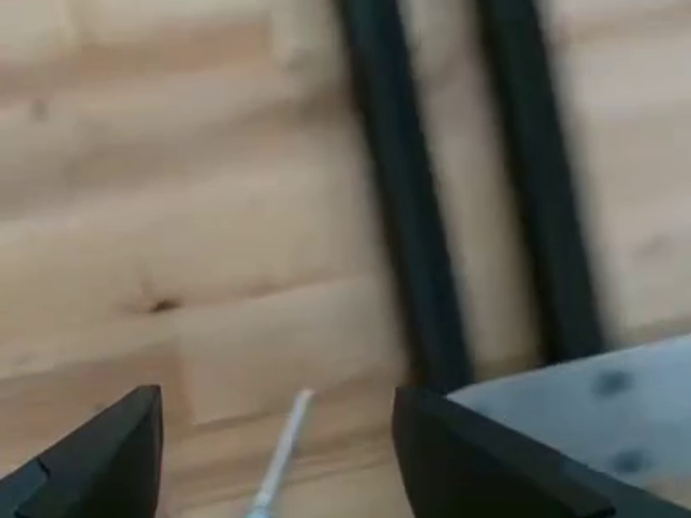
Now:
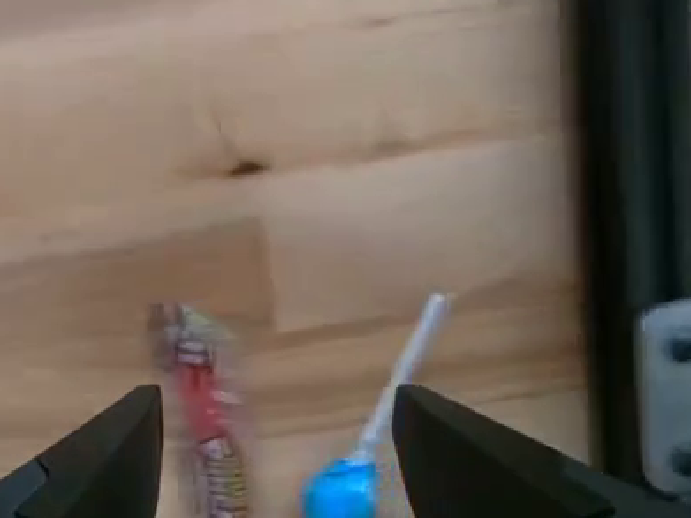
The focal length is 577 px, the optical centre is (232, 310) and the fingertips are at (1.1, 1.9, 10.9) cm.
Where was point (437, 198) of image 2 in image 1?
[299, 322]
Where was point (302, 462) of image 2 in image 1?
out of view
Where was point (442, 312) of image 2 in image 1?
[309, 403]
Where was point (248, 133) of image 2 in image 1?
[165, 281]
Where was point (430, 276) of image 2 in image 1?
[298, 378]
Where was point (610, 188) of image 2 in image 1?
[412, 311]
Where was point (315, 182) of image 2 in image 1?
[213, 315]
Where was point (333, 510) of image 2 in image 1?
out of view
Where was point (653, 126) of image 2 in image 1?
[433, 268]
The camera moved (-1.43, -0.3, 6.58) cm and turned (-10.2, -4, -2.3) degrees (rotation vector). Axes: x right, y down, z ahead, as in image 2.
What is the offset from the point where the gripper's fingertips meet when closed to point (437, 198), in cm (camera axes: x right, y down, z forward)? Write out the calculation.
Match in image 1: (299, 322)
Lens distortion: small
Without the rotation = (299, 322) rotated by (10.2, 4, 2.3) degrees = (343, 222)
Disparity in x = 343 - 437 = -94 px
Pixels from centre = 343 - 232 = 111 px
Depth = (focal length * move right - pixels from centre * move ahead) / disparity = (577 * (-1.43) - 111 * 6.58) / (-94) = (-825.11 - 730.38) / (-94) = -1555.49 / (-94) = 16.5 cm
Right of the camera = (x - centre x) * depth / focal length = (437 - 232) * 16.5 / 577 = 5.9 cm
Down from the camera = (y - centre y) * depth / focal length = (198 - 310) * 16.5 / 577 = -3.2 cm
From the fingertips = (right, down, depth) - fingertips = (5.9, -3.2, 16.5) - (1.1, 1.9, 10.9) = (4.8, -5.1, 5.6) cm
Would the fingertips close on that exact spot? no
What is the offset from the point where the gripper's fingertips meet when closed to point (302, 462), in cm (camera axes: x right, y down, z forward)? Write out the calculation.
Match in image 1: out of view, so can't triangulate
Estimated depth: about 18.1 cm
Right of the camera = (x - centre x) * depth / focal length = (302 - 232) * 18.1 / 577 = 2.2 cm
Down from the camera = (y - centre y) * depth / focal length = (462 - 310) * 18.1 / 577 = 4.8 cm
From the fingertips = (right, down, depth) - fingertips = (2.2, 4.8, 18.1) - (1.1, 1.9, 10.9) = (1.1, 2.9, 7.2) cm
Would the fingertips close on that exact spot? no
